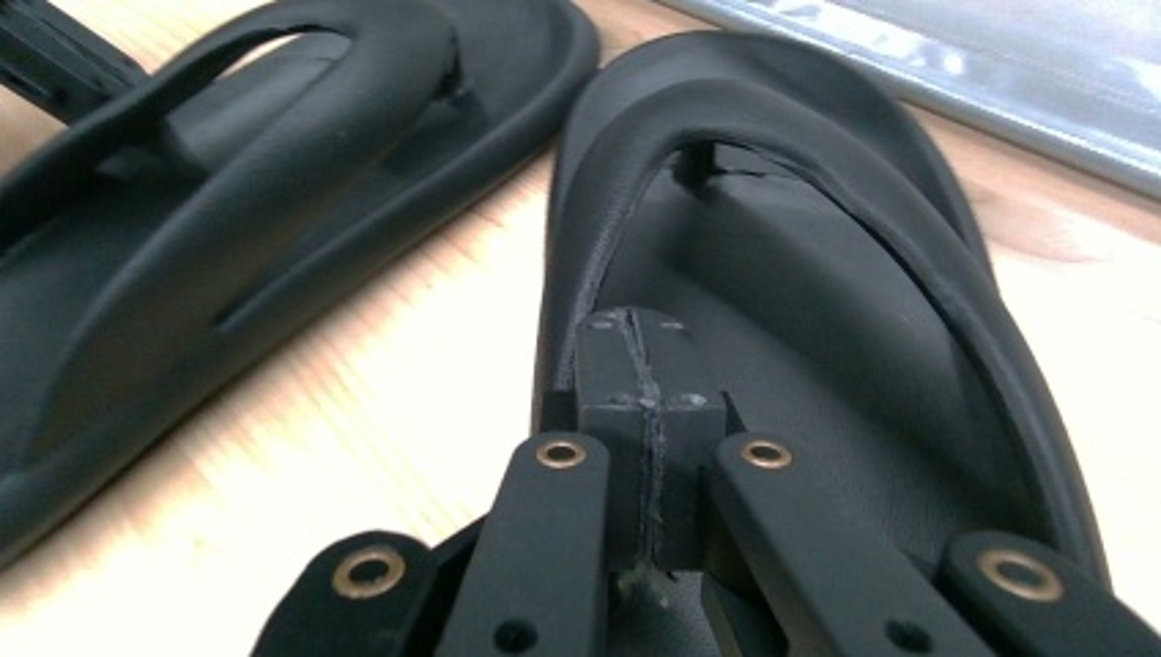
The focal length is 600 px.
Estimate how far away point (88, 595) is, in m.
0.16
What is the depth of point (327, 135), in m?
0.15
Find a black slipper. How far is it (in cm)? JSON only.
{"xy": [206, 212], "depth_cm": 14.4}
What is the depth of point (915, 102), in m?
0.19
